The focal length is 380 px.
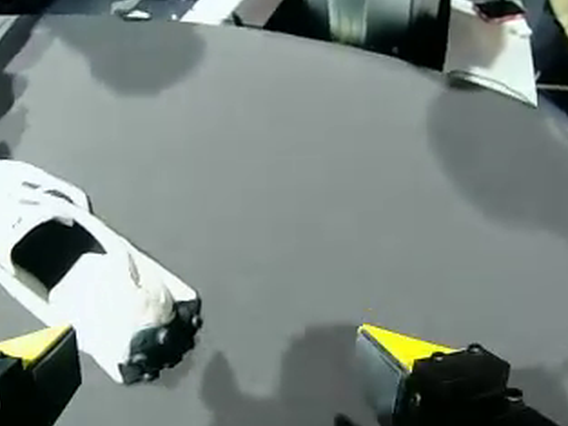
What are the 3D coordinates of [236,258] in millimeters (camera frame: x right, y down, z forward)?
(-37, 36, 300)

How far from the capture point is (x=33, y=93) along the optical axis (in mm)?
432

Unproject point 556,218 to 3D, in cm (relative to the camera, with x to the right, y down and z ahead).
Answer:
(25.2, 0.9, 28.8)

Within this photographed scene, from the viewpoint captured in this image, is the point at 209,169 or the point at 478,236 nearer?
the point at 478,236

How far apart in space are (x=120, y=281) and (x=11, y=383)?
13.1 centimetres

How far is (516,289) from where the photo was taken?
0.265 m

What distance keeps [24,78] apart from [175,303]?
1.501 ft

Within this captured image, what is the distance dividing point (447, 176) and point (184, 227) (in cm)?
23.3

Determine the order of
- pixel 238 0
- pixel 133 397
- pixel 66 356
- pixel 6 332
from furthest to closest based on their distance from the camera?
pixel 238 0 → pixel 6 332 → pixel 133 397 → pixel 66 356

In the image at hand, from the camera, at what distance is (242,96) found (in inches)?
15.06

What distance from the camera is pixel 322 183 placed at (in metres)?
0.326

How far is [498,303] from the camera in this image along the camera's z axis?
26.2 cm

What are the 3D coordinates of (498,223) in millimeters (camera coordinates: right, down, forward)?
(184, 11, 293)

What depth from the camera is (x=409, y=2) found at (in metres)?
0.651

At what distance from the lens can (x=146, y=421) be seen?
240 mm

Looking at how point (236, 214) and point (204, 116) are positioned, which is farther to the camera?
point (204, 116)

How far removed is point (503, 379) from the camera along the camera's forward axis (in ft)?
0.237

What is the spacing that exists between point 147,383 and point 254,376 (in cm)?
8.1

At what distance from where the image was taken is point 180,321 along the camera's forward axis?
24.2 cm

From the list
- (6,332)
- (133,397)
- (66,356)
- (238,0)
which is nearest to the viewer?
(66,356)

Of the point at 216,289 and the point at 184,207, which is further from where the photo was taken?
the point at 184,207

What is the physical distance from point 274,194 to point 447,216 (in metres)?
0.148

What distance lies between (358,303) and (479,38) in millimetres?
748
